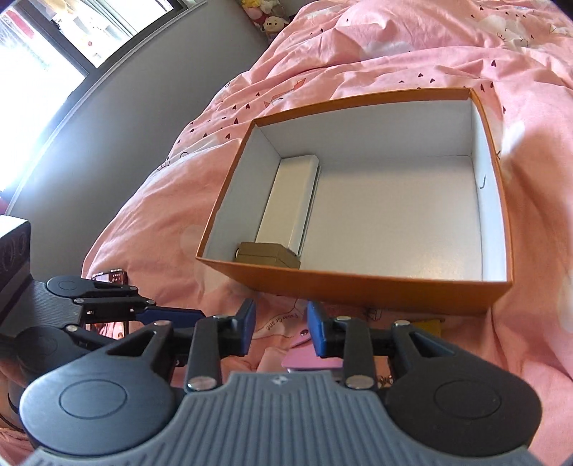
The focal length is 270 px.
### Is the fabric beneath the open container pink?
Yes, the fabric beneath the container is pink.

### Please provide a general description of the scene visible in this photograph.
An open container with a brown outer rim and a pale interior rests on rumpled pink fabric, holding a white flat box and a small brown box. Black gripper parts occupy the lower portion of the view, with several partly hidden items behind them. A grey wall and a bright window appear at the upper left.

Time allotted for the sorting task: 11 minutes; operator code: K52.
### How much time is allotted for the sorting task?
11 minutes

### Which has the larger distance to the camera, the white flat box at 290,201 or the small brown box at 269,253?
white flat box

### how far away is the spot at pixel 109,317 from the camera in this shot
Report lengths in centimetres. Number only.
17.5

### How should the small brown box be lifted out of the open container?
It should be grasped gently by its opposite sides and lifted straight up, without knocking the white box beside it.

### distance the white flat box at 290,201 and the small brown box at 269,253
Report lengths in centimetres. Number only.
9.5

